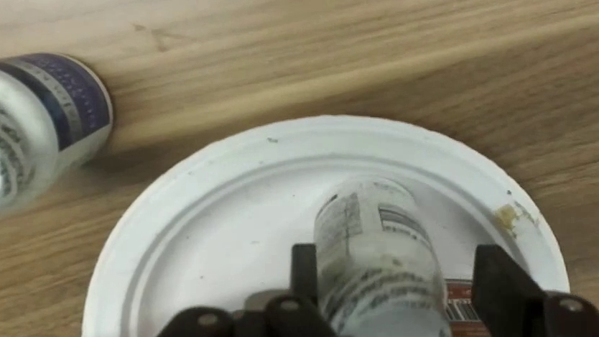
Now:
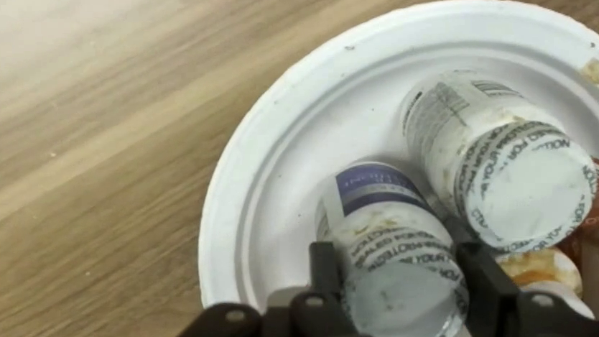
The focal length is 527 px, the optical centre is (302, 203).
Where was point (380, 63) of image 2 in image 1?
[302, 159]
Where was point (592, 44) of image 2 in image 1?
[509, 191]
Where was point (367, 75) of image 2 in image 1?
[288, 167]
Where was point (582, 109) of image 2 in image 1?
hidden
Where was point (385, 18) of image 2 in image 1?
[313, 120]
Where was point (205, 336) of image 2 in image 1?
on the gripper
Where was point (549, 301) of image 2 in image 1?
on the gripper
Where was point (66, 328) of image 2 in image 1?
out of view
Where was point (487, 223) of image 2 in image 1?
out of view
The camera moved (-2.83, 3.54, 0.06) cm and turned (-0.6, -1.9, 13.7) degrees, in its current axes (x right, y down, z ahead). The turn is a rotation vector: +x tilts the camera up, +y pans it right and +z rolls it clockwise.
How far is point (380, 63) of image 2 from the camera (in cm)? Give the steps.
Match in image 1: (302, 159)
Lens distortion: small
Without the rotation = (302, 159) rotated by (0.6, 1.9, -13.7) degrees = (308, 153)
Disparity in y = 153 - 63 = 90 px
Pixels from centre = 153 - 203 = -50 px
Depth = (focal length × move down - pixels from centre × move ahead) / disparity = (527 × 3.54 - (-50) × 0.06) / 90 = (1865.58 - (-3)) / 90 = 1868.58 / 90 = 20.8 cm
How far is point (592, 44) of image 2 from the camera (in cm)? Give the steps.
Match in image 1: (509, 191)
Lens distortion: small
Without the rotation = (509, 191) rotated by (0.6, 1.9, -13.7) degrees = (520, 134)
Disparity in y = 134 - 44 = 90 px
Pixels from centre = 134 - 203 = -69 px
Depth = (focal length × move down - pixels from centre × move ahead) / disparity = (527 × 3.54 - (-69) × 0.06) / 90 = (1865.58 - (-4.14)) / 90 = 1869.72 / 90 = 20.8 cm
